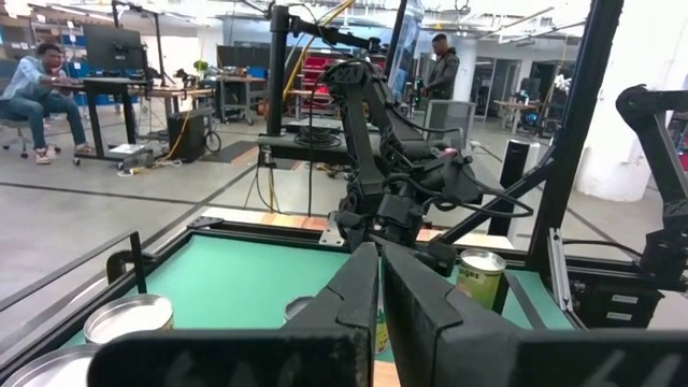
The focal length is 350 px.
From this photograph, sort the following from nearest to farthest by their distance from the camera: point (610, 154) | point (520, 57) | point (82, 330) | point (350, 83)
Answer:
1. point (82, 330)
2. point (350, 83)
3. point (610, 154)
4. point (520, 57)

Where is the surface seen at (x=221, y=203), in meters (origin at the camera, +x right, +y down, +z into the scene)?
(-1.167, 0.065, 3.244)

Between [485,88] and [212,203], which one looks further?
[485,88]

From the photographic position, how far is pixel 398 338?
8.1cm

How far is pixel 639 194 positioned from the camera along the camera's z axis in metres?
3.62

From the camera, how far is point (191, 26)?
4.97m

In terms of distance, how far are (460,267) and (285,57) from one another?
883mm

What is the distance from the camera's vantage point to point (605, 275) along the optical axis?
0.68 metres

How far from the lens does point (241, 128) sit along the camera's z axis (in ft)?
18.92

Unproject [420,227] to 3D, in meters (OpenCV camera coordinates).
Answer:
(0.112, 0.047, 0.530)

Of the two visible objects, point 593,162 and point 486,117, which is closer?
point 593,162

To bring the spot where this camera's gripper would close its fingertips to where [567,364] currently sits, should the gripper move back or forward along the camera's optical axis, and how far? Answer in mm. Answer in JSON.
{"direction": "back", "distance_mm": 74}

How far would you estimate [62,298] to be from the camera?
1.88 metres

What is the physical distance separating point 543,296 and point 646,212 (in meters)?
4.07

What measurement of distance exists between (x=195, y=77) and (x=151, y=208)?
2650 mm

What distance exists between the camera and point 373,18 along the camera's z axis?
4.45 metres

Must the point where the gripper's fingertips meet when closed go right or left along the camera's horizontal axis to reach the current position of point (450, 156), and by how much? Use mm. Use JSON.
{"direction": "right", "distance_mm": 143}

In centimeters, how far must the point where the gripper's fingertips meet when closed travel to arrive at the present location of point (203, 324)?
48.2

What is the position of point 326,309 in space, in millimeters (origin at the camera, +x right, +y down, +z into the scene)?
(-4, 21, 65)

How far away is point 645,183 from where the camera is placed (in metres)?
3.56

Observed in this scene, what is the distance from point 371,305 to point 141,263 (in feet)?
1.37

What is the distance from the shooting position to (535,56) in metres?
4.65

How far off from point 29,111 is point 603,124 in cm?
614.8

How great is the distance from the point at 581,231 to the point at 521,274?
9.596 ft

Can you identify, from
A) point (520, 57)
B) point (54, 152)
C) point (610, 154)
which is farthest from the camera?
point (520, 57)

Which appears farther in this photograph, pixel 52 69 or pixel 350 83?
pixel 52 69

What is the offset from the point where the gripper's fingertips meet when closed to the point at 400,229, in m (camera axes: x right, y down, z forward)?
(0.069, 0.030, 0.407)
